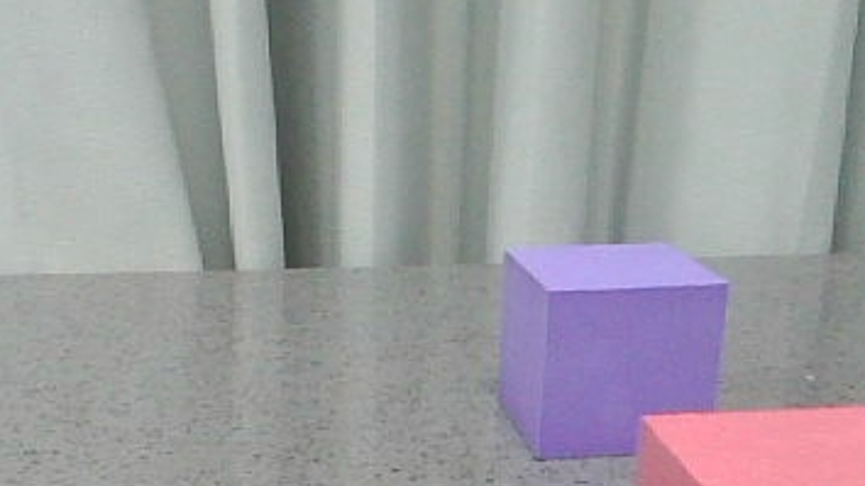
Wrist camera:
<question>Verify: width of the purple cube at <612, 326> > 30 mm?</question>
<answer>yes</answer>
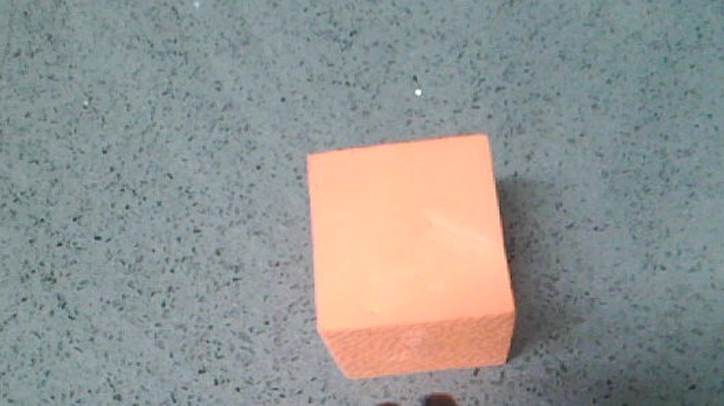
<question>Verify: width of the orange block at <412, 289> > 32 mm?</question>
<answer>yes</answer>
